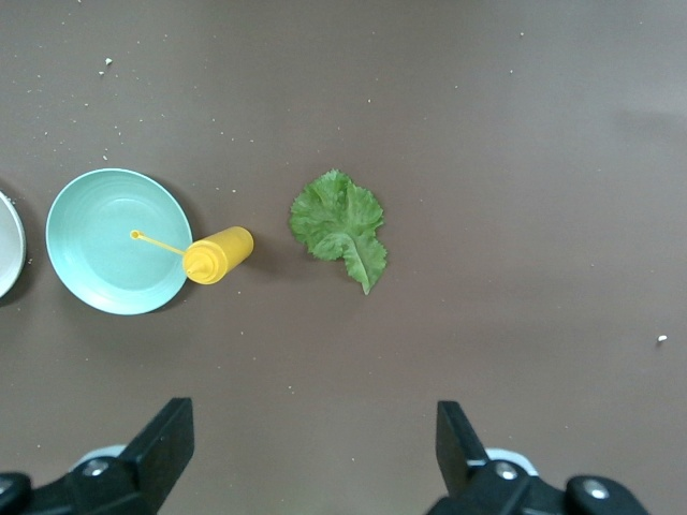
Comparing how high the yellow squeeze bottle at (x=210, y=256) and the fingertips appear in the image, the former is higher.
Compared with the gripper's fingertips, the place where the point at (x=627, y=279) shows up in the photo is higher.
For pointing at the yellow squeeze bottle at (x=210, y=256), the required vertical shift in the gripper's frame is up.
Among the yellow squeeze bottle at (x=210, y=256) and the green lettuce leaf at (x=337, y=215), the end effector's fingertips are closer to the yellow squeeze bottle.
